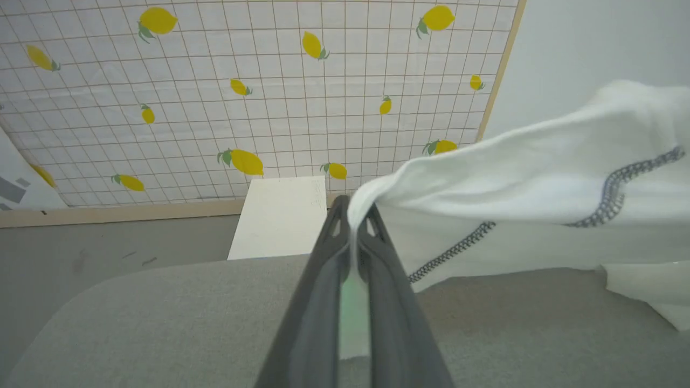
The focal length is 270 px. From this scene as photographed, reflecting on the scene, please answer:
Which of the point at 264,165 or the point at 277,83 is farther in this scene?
the point at 264,165

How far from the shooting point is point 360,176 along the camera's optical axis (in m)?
0.824

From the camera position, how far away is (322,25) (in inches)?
22.21

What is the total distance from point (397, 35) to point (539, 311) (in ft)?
1.901

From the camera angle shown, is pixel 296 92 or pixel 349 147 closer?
pixel 296 92

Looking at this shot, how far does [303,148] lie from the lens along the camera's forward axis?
744 mm

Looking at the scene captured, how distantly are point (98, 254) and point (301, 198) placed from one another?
2.093 feet

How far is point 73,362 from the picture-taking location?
0.741 feet

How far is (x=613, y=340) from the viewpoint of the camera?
22.7 cm

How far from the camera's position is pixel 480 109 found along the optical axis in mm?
725

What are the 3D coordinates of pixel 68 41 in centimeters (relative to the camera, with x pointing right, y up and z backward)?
(-57.7, 30.0, -51.7)

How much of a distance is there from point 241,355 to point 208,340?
3.7cm

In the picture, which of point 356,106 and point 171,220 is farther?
point 171,220

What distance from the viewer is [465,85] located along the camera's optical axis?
680 millimetres

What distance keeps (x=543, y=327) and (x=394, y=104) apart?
572mm

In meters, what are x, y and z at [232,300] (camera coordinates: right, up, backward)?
(-0.116, -0.121, -0.273)

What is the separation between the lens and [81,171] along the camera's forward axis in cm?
71.0

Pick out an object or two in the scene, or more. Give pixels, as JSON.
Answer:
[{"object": "shoulder seams", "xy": [609, 189]}]
